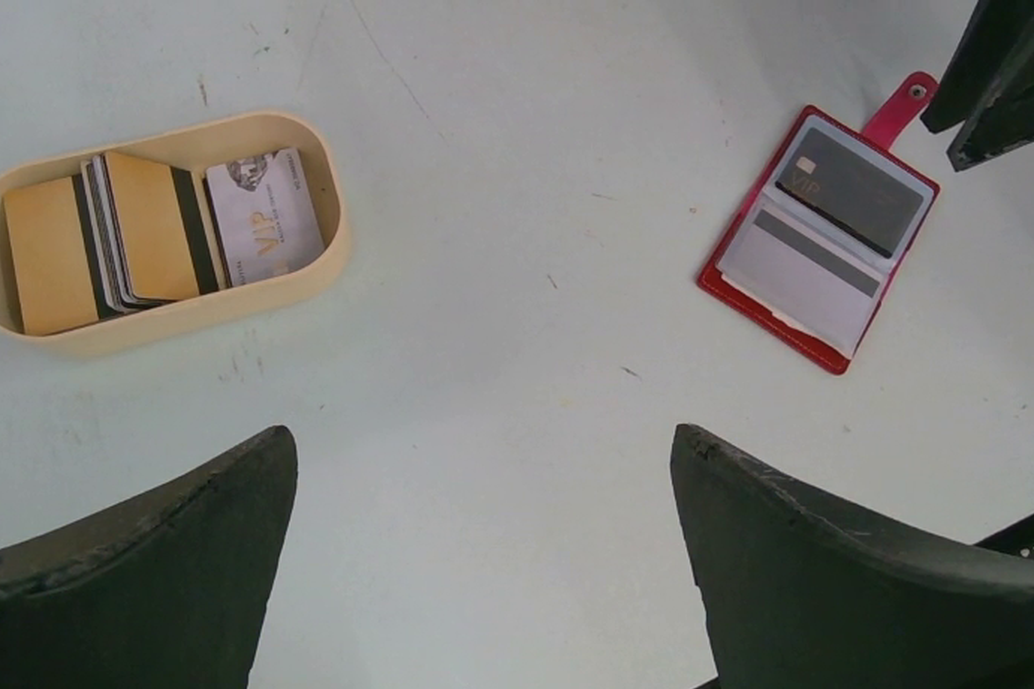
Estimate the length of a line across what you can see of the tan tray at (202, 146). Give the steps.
Real size ≈ 10.9 cm
Edge pixels: (133, 142), (177, 333)
Size in the image = √((177 − 133)² + (333 − 142)²) = 196 px
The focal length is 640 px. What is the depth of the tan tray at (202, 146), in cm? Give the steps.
Depth = focal length × real size / size in the image = 640 × 10.9 / 196 = 35.6 cm
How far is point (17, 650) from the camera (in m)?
0.061
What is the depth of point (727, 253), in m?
0.389
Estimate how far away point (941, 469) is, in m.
0.376
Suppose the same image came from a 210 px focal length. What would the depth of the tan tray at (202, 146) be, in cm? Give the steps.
Depth = focal length × real size / size in the image = 210 × 10.9 / 196 = 11.7 cm
